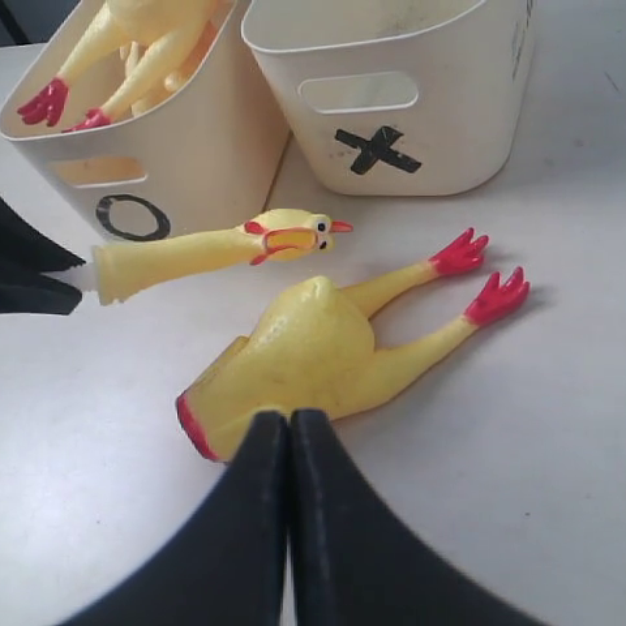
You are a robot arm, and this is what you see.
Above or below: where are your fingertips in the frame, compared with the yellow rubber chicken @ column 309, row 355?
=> In the frame, the fingertips are below the yellow rubber chicken @ column 309, row 355.
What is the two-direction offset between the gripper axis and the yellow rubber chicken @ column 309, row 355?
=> The gripper should go 1.5 cm to the right and 9.4 cm down.
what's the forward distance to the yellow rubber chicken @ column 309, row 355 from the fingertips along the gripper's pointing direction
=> Roughly 22.9 cm.
